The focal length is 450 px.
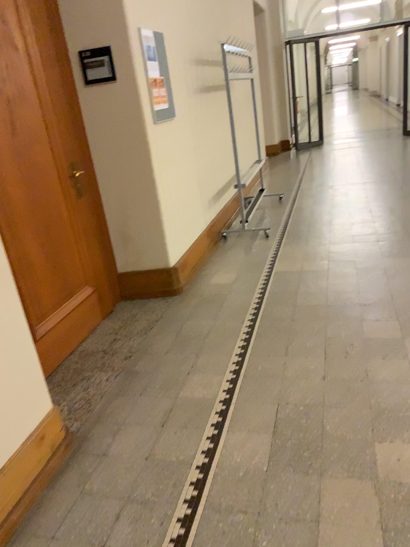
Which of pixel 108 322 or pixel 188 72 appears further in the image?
pixel 188 72

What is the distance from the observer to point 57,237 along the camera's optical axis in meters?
2.75

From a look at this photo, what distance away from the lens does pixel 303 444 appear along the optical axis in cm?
185

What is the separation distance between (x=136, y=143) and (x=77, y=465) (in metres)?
2.05

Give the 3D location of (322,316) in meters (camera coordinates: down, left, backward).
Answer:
(0.30, -0.74, -2.83)

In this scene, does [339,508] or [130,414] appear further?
[130,414]

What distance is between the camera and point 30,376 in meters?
1.82

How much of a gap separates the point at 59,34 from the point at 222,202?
94.4 inches

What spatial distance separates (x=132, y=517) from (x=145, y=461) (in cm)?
27

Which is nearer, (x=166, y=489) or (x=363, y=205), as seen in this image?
(x=166, y=489)

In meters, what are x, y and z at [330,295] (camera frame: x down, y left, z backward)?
(0.19, -0.86, -3.09)

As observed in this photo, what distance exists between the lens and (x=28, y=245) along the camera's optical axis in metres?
2.48

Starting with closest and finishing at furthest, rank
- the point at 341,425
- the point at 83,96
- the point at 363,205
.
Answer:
the point at 341,425
the point at 83,96
the point at 363,205

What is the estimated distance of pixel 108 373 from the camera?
2539mm

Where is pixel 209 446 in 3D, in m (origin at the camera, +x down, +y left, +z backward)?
(0.75, -0.02, -1.90)

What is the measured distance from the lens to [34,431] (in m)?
1.83

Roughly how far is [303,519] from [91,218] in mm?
2282

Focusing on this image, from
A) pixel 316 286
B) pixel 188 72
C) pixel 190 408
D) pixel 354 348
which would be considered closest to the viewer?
pixel 190 408

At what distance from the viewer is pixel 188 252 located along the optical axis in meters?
3.83

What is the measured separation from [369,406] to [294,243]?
2.31 meters

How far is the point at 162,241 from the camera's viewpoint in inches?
132

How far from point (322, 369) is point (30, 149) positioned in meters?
1.96

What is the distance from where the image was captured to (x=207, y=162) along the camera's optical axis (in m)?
4.45
